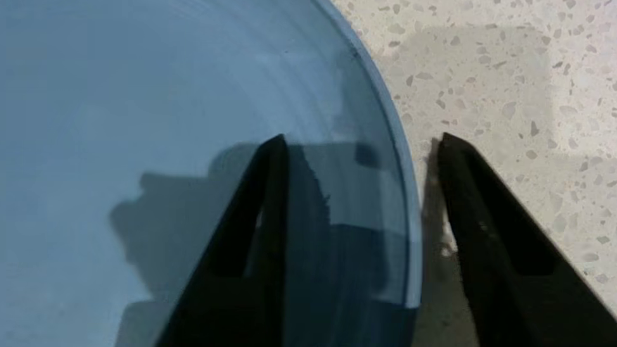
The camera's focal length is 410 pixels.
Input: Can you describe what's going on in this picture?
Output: A close-up view shows two dark gripper fingers on either side of the curved rim of a blue, plate-like object. The object rests on a light, speckled surface, and shadows fall across both.
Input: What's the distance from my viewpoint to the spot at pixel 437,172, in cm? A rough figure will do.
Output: about 12 cm
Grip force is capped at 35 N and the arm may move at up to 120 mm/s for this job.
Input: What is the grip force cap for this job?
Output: 35 N
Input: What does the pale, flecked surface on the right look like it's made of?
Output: It looks like speckled stone or an engineered stone such as quartz or terrazzo.
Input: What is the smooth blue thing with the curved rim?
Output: It looks like a blue plate or a similar shallow dish, only partly in view.
